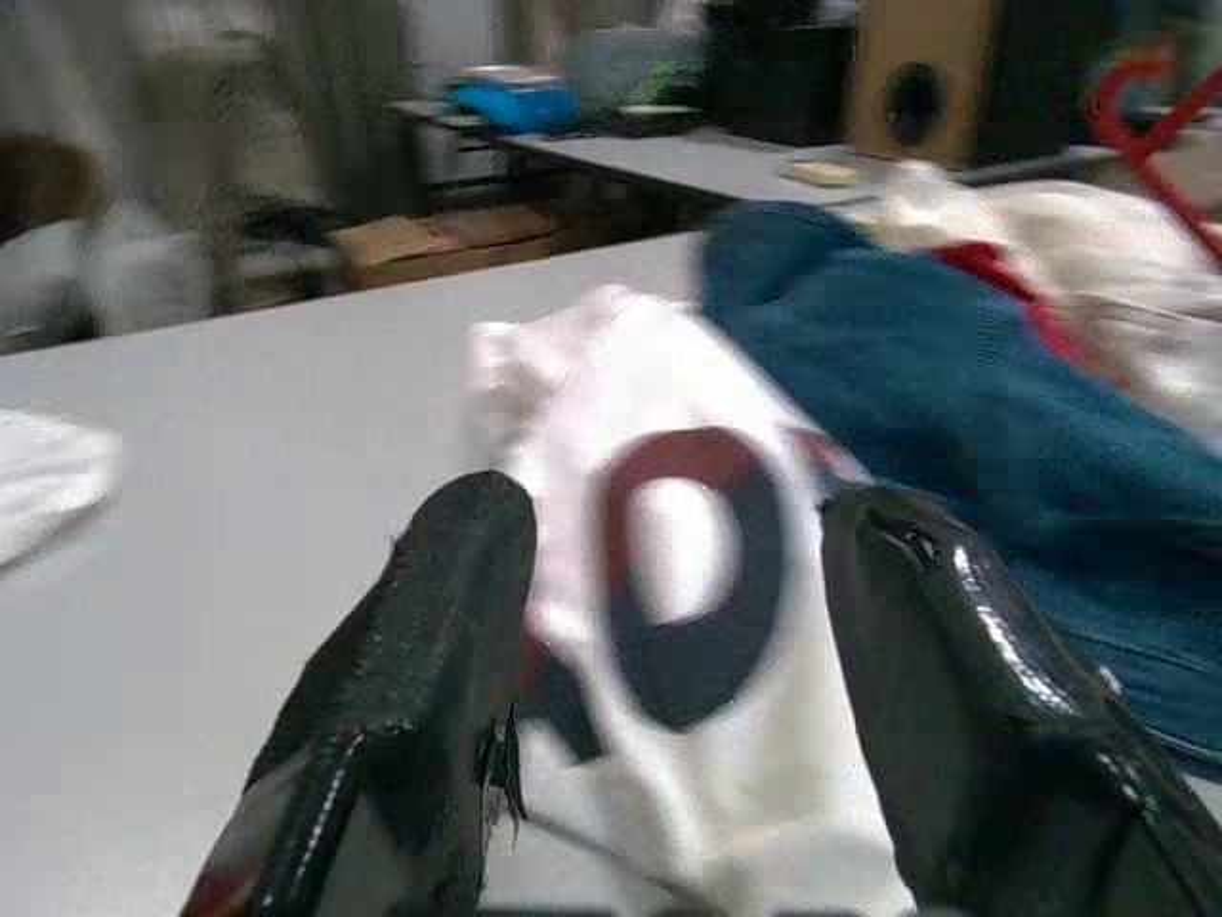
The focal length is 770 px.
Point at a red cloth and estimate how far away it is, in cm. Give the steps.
Pixel: (978, 258)
Endpoints: (957, 242), (1077, 342)
Apparent span = √((1077 − 957)² + (342 − 242)²) = 156 px
Real span ≈ 8.2 cm
Depth = focal length × real span ÷ apparent span = 770 × 8.2 ÷ 156 = 40.5 cm
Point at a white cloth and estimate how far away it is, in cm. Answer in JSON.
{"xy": [739, 801], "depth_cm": 17.8}
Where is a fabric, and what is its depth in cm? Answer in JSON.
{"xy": [919, 363], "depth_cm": 31.0}
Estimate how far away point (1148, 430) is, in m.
0.27
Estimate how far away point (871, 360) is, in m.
0.32
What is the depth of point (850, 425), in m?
0.32
